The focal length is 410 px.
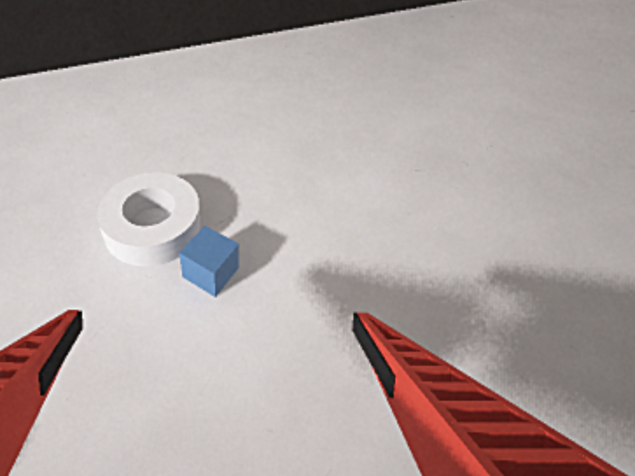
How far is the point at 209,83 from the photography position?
0.360 m

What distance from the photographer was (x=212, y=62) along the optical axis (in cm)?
38.5

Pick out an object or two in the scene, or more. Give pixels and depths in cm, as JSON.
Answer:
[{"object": "block", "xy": [209, 259], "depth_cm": 20.9}]

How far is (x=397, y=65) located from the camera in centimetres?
41.9

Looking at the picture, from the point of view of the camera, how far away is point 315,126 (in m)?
0.336

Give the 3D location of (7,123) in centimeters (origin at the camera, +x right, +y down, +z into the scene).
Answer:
(-25.9, -9.5, 28.4)

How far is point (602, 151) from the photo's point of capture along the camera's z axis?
1.183ft

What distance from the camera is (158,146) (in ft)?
0.963

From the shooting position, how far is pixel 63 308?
0.201 m

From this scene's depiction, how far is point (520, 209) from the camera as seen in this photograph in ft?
1.001

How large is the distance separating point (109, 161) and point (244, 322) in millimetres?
163

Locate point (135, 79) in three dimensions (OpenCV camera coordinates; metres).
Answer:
(-0.174, -0.152, 0.349)

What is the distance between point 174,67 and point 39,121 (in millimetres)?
141
